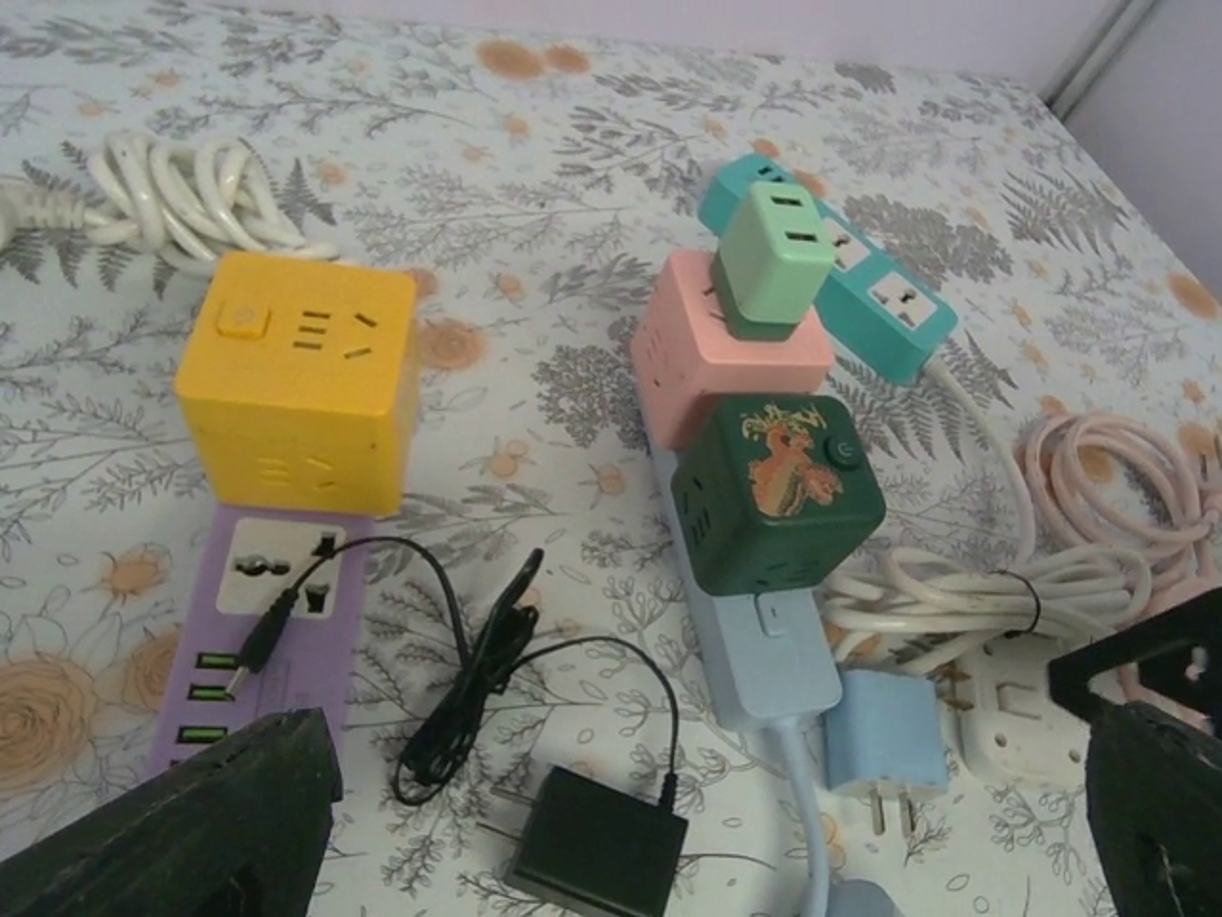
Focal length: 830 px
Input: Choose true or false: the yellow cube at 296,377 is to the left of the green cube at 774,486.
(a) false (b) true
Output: (b) true
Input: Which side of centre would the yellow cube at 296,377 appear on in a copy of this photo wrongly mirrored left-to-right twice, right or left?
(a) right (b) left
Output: (b) left
